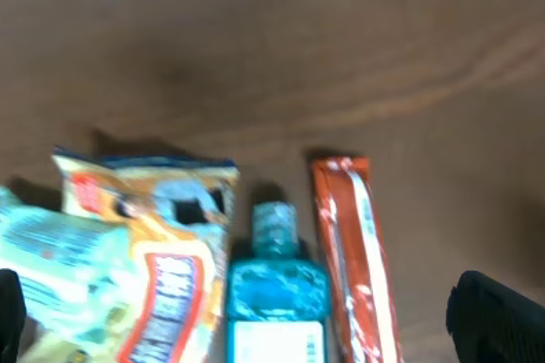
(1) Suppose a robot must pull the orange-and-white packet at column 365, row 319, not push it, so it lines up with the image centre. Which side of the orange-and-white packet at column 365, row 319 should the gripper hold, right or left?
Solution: left
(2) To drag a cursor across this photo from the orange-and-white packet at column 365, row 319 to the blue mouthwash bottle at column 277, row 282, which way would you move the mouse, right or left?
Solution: left
